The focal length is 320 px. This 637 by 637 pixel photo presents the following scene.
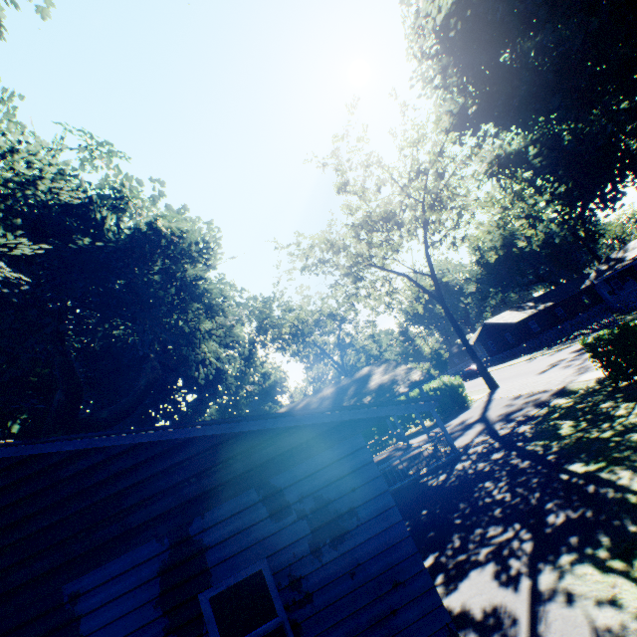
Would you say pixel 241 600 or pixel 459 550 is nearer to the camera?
pixel 459 550

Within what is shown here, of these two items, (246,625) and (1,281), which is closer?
(246,625)

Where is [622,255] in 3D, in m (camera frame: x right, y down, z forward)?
(37.47, -7.79, 39.25)

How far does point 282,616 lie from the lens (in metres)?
4.48

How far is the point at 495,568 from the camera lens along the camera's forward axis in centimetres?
642

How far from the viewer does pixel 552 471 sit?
29.9 feet

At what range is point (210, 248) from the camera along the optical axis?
1984cm

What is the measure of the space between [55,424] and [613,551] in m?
23.3

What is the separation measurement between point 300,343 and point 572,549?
3934 cm

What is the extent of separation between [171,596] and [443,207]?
28797 mm

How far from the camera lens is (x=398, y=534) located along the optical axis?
4844 millimetres

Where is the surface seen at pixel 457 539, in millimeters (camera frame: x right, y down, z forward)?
(3518, 5611, 8070)

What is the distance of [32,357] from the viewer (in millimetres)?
18422

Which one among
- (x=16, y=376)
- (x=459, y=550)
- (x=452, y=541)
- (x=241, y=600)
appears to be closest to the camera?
(x=459, y=550)

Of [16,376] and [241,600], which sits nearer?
[241,600]

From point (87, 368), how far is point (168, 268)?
882 cm

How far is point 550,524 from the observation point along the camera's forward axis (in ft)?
22.7

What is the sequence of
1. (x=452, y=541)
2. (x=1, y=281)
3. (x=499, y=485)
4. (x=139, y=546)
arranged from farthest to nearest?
(x=1, y=281), (x=499, y=485), (x=452, y=541), (x=139, y=546)

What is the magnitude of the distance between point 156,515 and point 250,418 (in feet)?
6.84

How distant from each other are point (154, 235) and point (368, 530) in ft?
58.0

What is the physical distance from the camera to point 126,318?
15.2 metres

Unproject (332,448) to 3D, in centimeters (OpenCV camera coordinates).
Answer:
(24, 213, 521)

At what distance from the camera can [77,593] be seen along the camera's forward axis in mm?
4512
